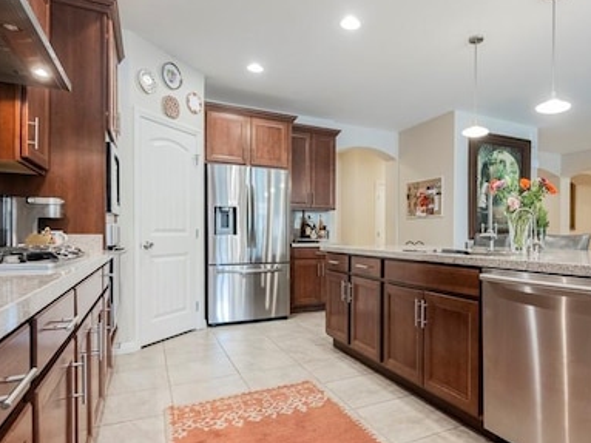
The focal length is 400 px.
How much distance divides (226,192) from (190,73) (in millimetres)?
1233

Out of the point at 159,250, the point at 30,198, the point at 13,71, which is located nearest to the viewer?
the point at 13,71

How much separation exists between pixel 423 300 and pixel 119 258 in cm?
235

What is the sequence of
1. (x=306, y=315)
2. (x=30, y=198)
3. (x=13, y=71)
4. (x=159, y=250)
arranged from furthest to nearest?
(x=306, y=315)
(x=159, y=250)
(x=30, y=198)
(x=13, y=71)

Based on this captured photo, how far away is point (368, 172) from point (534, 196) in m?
5.95

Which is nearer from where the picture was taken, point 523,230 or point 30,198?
point 523,230

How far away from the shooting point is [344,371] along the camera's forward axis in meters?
2.92

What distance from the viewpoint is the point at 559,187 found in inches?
291

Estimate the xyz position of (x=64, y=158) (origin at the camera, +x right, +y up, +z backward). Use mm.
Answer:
(-1392, 386, -2801)

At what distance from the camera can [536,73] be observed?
12.6 feet

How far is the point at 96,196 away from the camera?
2.83 metres

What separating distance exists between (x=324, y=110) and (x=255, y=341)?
3213 mm

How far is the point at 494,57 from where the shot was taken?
3.59 meters

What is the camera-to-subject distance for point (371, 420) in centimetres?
212

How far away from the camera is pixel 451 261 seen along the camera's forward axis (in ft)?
6.46

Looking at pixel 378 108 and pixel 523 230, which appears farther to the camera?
pixel 378 108

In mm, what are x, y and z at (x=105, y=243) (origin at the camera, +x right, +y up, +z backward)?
(-1200, -150, -2886)

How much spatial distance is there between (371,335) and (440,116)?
3.81m

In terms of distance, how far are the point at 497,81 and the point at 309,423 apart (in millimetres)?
3928

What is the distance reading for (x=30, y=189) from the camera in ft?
8.93

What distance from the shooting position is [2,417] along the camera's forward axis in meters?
0.79

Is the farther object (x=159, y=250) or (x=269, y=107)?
(x=269, y=107)

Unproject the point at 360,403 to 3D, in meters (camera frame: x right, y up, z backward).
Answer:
(0.41, -1.10, -2.34)
